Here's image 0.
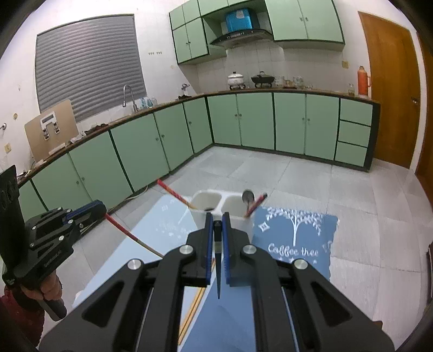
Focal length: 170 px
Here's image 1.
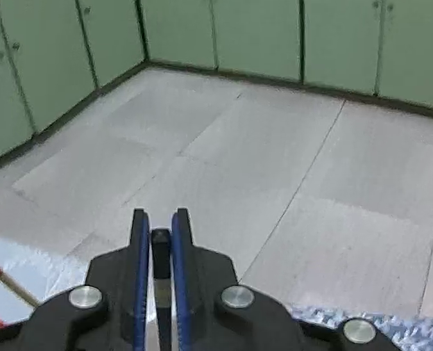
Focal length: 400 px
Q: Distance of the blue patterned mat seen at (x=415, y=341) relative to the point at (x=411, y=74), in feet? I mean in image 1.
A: 4.8
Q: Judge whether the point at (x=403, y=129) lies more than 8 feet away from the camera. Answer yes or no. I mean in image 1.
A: No
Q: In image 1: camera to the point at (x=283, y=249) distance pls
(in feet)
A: 3.7
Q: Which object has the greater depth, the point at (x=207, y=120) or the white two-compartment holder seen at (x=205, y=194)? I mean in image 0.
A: point at (x=207, y=120)
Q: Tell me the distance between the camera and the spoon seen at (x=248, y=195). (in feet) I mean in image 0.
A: 1.2
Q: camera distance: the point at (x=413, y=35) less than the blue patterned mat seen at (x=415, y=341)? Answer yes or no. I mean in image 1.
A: No
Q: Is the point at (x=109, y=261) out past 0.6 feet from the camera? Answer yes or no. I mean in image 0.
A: Yes
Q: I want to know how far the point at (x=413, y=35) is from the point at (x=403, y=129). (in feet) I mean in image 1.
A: 1.3
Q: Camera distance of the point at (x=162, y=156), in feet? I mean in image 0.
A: 5.7
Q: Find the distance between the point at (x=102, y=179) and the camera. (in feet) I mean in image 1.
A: 4.7
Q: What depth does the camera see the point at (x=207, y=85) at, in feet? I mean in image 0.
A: 8.5
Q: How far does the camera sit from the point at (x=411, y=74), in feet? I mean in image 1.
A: 5.0
